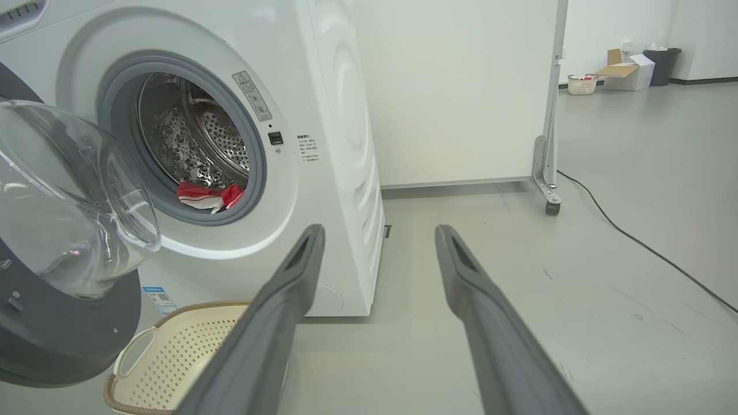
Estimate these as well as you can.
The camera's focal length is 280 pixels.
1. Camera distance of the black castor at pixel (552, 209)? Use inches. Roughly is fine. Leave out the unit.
35
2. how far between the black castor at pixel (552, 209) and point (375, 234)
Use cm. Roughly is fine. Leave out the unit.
58
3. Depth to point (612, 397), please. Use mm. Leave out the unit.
440
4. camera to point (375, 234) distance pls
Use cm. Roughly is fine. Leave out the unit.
78
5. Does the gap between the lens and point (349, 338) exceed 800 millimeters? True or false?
false
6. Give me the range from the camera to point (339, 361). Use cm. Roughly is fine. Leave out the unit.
57
